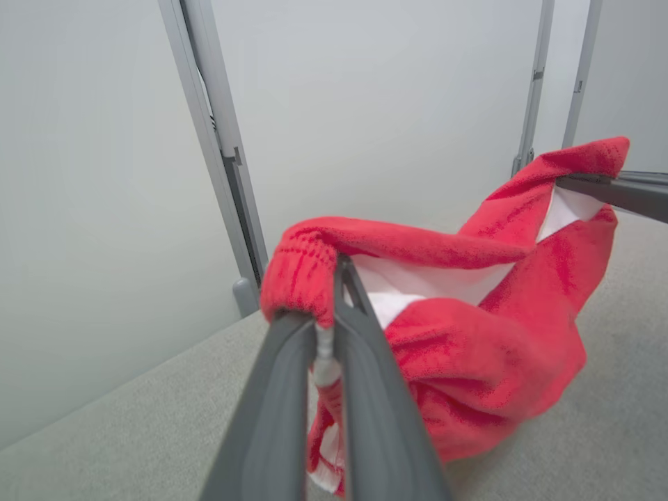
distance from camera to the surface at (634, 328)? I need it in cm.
Looks like 34.5 centimetres.
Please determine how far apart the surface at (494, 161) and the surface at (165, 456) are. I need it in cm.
Around 107.6 centimetres.
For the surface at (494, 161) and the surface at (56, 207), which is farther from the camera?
The surface at (494, 161), by depth.
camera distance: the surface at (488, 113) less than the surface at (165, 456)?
no
